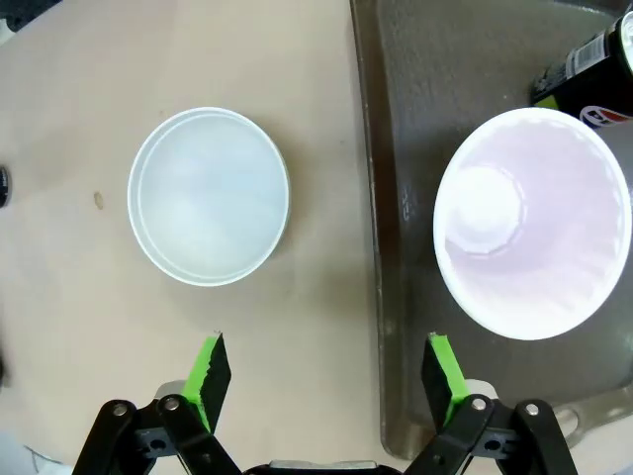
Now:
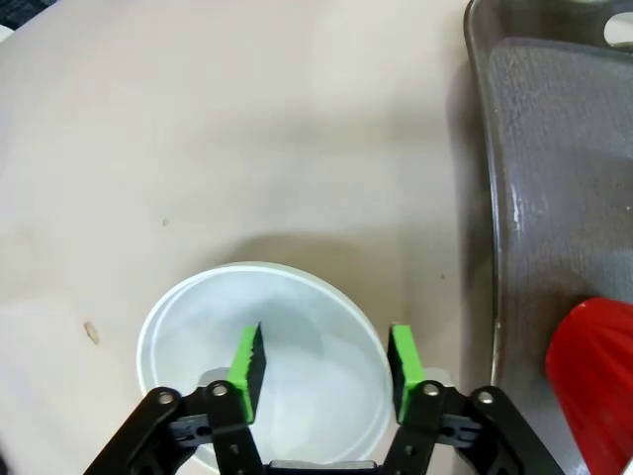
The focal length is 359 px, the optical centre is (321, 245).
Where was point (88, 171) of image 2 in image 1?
[114, 85]
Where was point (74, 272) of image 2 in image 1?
[94, 156]
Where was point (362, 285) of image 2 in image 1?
[285, 146]
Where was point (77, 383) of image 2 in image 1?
[80, 249]
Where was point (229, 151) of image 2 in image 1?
[206, 65]
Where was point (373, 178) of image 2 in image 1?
[293, 76]
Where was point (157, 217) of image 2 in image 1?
[157, 109]
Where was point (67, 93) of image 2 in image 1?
[105, 37]
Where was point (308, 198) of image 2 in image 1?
[252, 90]
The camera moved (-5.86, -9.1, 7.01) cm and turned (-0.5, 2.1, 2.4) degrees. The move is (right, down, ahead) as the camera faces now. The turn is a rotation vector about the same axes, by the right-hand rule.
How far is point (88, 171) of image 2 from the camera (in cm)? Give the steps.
In image 1: (114, 85)
Lens distortion: too large to triangulate
Estimated depth ≈ 18.1 cm
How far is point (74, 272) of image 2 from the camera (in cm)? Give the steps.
In image 1: (94, 156)
Lens distortion: too large to triangulate
Estimated depth ≈ 19.4 cm
